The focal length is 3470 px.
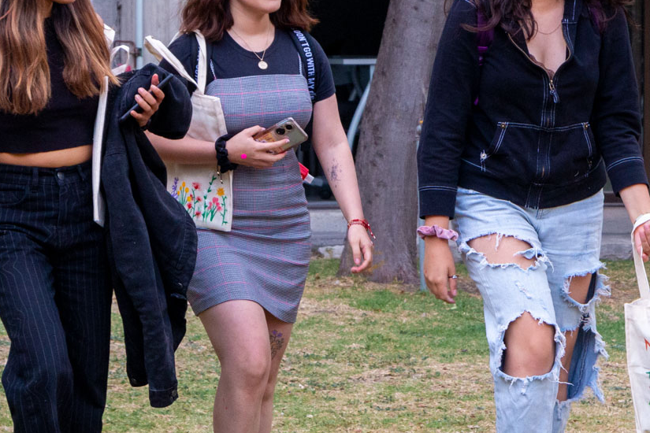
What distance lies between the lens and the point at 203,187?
932 centimetres

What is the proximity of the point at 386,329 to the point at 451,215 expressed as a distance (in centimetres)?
899

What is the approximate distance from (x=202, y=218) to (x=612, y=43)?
1.20 meters

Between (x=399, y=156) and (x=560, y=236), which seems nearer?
(x=560, y=236)

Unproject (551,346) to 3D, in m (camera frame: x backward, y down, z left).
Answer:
(-9.09, 0.34, -0.59)

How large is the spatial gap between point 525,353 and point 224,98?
1.09m

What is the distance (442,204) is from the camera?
9142 millimetres

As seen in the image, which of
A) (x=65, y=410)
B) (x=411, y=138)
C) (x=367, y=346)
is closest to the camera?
(x=65, y=410)

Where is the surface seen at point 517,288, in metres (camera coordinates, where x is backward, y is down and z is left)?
(-9.00, 0.19, -0.50)

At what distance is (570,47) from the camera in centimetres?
923

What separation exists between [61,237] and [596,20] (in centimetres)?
160

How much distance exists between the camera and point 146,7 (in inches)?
1041

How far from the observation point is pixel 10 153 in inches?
350

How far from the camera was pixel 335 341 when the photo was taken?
17.4m

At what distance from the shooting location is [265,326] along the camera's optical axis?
30.3 feet

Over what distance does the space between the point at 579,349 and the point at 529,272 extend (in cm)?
55

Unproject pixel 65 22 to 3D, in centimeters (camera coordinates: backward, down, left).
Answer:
(-903, -51, 67)

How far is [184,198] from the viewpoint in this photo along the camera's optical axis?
934 centimetres

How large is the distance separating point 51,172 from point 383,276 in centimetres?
1258

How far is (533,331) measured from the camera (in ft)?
29.5

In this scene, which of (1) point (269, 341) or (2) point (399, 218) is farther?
(2) point (399, 218)

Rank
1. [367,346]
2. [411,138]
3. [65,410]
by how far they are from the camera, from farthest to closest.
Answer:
1. [411,138]
2. [367,346]
3. [65,410]
